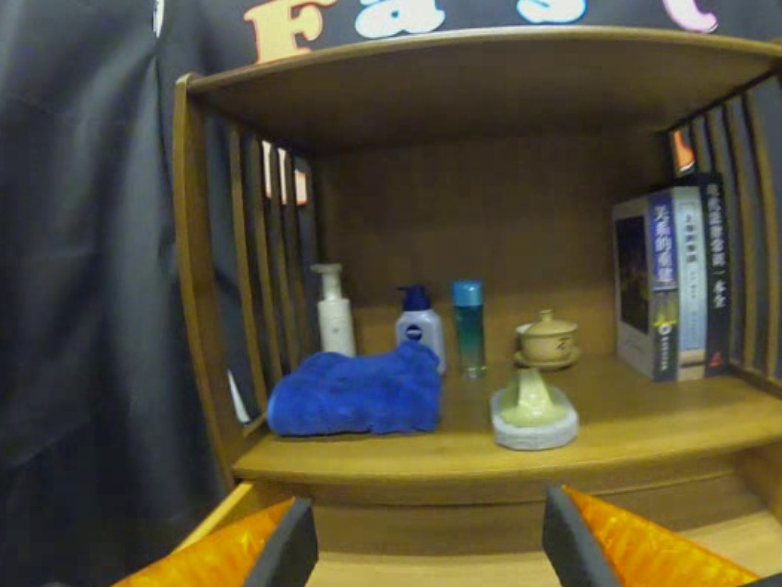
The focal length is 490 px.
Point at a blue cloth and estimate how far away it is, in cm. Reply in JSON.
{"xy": [356, 394], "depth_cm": 43.7}
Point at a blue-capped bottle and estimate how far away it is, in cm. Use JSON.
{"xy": [420, 324], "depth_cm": 63.4}
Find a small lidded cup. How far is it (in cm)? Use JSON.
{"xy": [548, 338], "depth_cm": 61.4}
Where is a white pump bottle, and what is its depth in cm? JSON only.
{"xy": [334, 312], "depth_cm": 63.4}
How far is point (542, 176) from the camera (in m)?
0.665
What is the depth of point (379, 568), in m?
0.369
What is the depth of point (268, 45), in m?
1.139
